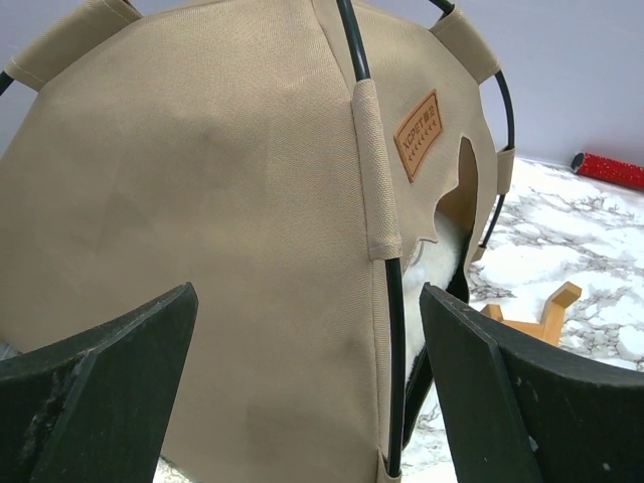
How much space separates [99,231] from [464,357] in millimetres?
226

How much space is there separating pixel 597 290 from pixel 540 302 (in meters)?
0.108

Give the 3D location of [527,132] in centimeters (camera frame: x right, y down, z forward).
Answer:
(37.4, -21.0, 72.0)

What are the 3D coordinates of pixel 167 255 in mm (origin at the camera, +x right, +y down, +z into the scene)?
(-91, 5, 227)

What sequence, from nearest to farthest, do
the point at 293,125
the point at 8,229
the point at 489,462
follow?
1. the point at 489,462
2. the point at 293,125
3. the point at 8,229

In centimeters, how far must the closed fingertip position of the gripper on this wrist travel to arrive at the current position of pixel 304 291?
4.5

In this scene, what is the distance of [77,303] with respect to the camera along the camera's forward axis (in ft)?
0.901

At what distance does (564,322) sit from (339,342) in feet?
1.491

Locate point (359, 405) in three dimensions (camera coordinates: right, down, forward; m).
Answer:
(0.017, 0.079, 0.195)

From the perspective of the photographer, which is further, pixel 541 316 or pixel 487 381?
pixel 541 316

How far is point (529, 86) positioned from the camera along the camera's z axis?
2.127ft

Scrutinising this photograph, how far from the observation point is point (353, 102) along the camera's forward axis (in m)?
0.166

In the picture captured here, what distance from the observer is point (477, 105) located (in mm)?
307

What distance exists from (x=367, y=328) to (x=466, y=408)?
3.20 inches

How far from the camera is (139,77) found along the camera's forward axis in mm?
203

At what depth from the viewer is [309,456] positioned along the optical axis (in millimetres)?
226

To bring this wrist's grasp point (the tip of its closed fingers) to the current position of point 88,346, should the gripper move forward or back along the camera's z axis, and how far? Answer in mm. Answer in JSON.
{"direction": "back", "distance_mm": 61}

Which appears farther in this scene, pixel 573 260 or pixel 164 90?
pixel 573 260

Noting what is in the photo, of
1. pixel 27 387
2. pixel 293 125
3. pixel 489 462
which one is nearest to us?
pixel 27 387

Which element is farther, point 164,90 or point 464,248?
point 464,248

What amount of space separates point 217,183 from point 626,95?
0.756 metres

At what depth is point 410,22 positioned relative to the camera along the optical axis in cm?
24.9

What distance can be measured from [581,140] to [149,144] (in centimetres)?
79.0

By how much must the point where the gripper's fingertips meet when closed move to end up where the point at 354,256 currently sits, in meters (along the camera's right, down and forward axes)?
(0.020, -0.014, 0.029)

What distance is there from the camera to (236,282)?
21.1 centimetres

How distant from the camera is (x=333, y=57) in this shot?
17.9 centimetres

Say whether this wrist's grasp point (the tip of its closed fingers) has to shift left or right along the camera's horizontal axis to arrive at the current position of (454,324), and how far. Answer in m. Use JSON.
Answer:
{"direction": "right", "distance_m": 0.044}
